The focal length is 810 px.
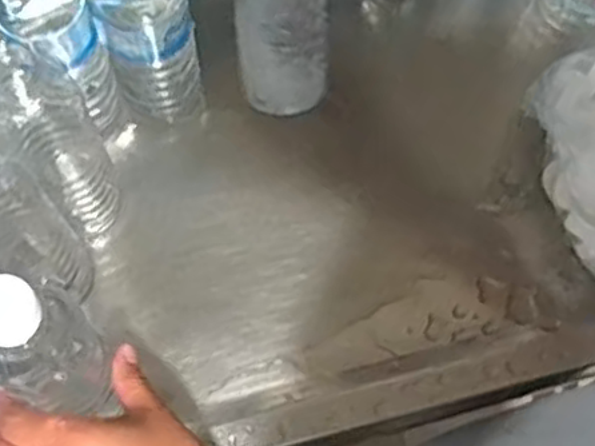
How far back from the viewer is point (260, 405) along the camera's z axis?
50.5 cm

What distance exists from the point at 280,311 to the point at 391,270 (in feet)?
0.264

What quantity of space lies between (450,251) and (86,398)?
0.867 feet

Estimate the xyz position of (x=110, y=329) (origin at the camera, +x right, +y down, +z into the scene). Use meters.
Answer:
(-0.122, 0.070, 0.521)

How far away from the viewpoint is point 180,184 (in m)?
0.572

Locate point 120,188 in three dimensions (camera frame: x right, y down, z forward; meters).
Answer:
(-0.124, -0.023, 0.565)

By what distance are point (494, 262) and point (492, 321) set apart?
0.046 meters

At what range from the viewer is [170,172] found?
1.885 ft

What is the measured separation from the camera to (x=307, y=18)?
19.90 inches

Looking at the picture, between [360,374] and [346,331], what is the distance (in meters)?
0.030

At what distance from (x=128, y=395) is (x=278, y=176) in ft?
0.688

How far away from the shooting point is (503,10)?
62.9 centimetres

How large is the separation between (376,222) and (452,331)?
9.5cm

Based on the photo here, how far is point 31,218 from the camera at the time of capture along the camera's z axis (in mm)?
526

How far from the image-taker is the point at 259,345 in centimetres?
52.5

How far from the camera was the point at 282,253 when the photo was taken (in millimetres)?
557

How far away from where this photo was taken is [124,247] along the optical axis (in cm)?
55.2

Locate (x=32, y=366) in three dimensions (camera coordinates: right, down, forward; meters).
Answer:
(-0.128, 0.069, 0.382)
